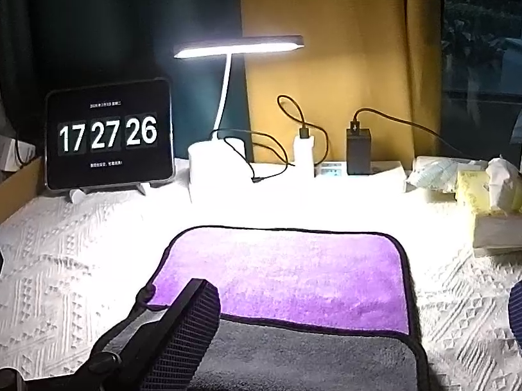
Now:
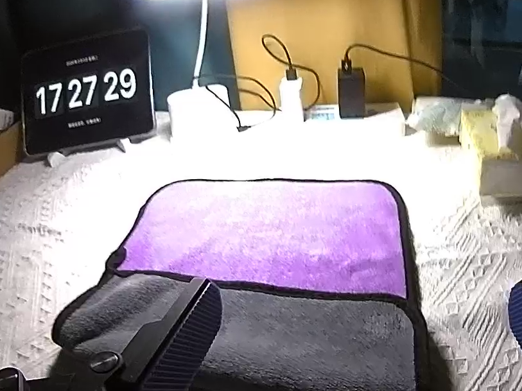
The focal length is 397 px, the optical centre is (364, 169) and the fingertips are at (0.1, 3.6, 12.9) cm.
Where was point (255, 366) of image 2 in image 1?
[283, 389]
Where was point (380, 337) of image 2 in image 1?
[387, 366]
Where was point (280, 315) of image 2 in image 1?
[300, 348]
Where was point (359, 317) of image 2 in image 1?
[369, 350]
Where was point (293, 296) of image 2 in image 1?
[311, 332]
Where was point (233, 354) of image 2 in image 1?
[262, 379]
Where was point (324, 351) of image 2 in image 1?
[340, 377]
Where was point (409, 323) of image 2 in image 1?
[411, 355]
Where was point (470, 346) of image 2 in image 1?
[464, 375]
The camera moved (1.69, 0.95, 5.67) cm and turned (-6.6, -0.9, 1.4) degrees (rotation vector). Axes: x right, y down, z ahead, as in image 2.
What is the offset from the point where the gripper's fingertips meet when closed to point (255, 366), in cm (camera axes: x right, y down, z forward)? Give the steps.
In image 1: (283, 389)
Lens distortion: noticeable, but triangulation still works here
Without the rotation = (283, 389) rotated by (6.6, 0.9, -1.4) degrees = (298, 334)
Disparity in x = 298 − 255 = 43 px
Pixels from centre = 298 − 364 = -66 px
Depth = (focal length × move right − pixels from centre × move ahead) / disparity = (397 × 1.69 − (-66) × 5.67) / 43 = (670.93 − (-374.22)) / 43 = 1045.15 / 43 = 24.3 cm
Right of the camera ≈ -7.5 cm
Down from the camera ≈ 13.6 cm
Offset = (right, down, depth) − fingertips = (-7.5, 13.6, 24.3) − (0.1, 3.6, 12.9) = (-7.6, 10.0, 11.4) cm
Between the fingers? no
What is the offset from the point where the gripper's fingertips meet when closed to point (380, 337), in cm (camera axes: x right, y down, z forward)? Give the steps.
In image 1: (387, 366)
Lens distortion: too large to triangulate
Depth ≈ 27.4 cm
Right of the camera ≈ 1.2 cm
Down from the camera ≈ 12.4 cm
Offset = (right, down, depth) − fingertips = (1.2, 12.4, 27.4) − (0.1, 3.6, 12.9) = (1.1, 8.8, 14.5) cm
Between the fingers? no
